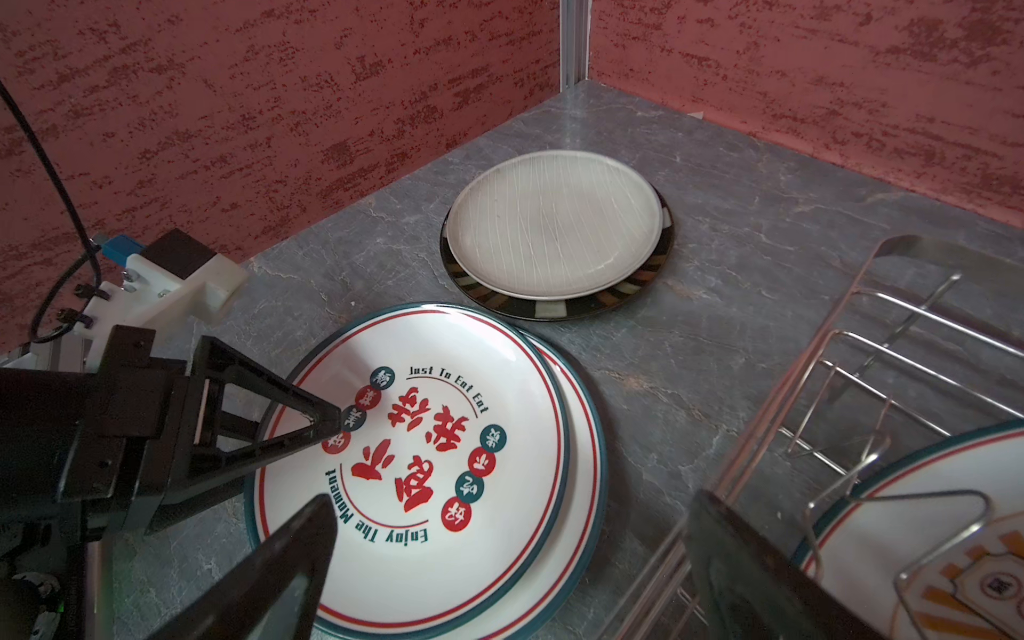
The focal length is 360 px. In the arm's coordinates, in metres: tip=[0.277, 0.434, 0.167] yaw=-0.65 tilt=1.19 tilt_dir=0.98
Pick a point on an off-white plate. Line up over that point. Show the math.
Off-white plate: pixel (880, 550)
Going straight down, the gripper lands at: (538, 581)
Offset right in the picture ≈ 0.164 m
Offset up in the picture ≈ 0.005 m
Picture right, in the arm's axes = (cos(yaw), sin(yaw)) = (cos(-0.65), sin(-0.65)) = (0.796, -0.605)
Picture up, in the arm's axes = (-sin(yaw), cos(yaw)) = (0.605, 0.796)
Move = offset right × picture right + offset up × picture up = 0.164 × (0.796, -0.605) + 0.005 × (0.605, 0.796) = (0.134, -0.095) m
New position = tip + move = (0.277, 0.434) + (0.134, -0.095) = (0.411, 0.339) m
Distance to move = √(0.134² + (-0.095)²) = 0.164 m
Already lined up (within 0.02 m)? 0.164 ≥ 0.02, so no
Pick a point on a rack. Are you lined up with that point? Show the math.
Rack: pixel (922, 383)
Going straight down, the gripper lands at: (538, 581)
Offset right in the picture ≈ 0.270 m
Offset up in the picture ≈ 0.100 m
Picture right, in the arm's axes = (cos(yaw), sin(yaw)) = (cos(-0.65), sin(-0.65)) = (0.796, -0.605)
Picture up, in the arm's axes = (-sin(yaw), cos(yaw)) = (0.605, 0.796)
Move = offset right × picture right + offset up × picture up = 0.270 × (0.796, -0.605) + 0.100 × (0.605, 0.796) = (0.275, -0.084) m
New position = tip + move = (0.277, 0.434) + (0.275, -0.084) = (0.552, 0.350) m
Distance to move = √(0.275² + (-0.084)²) = 0.288 m
Lined up (within 0.02 m)? 0.288 ≥ 0.02, so no
